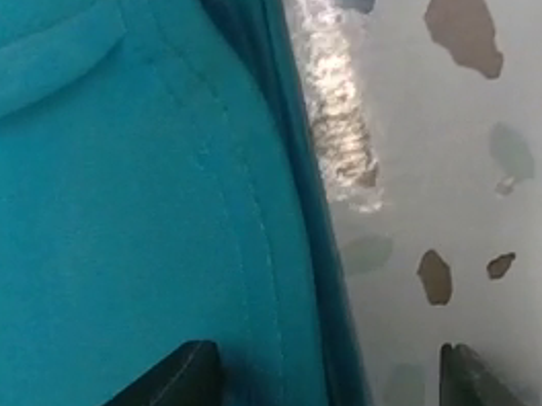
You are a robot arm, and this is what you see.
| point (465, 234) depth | 0.147 m |
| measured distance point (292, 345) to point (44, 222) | 0.057 m |
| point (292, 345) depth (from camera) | 0.151 m |
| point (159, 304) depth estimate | 0.161 m |
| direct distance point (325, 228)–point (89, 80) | 0.055 m |
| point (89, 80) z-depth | 0.163 m |
